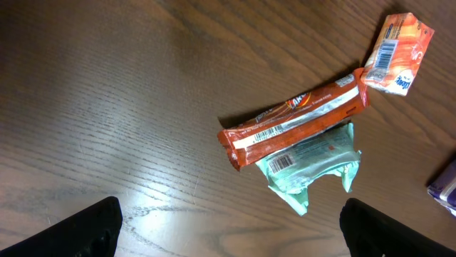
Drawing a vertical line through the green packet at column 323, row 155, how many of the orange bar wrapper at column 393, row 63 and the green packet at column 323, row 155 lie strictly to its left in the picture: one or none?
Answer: none
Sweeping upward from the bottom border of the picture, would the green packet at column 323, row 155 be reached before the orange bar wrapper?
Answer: yes
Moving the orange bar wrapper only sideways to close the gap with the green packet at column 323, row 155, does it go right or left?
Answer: left
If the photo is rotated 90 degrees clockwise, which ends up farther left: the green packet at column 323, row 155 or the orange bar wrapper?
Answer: the green packet
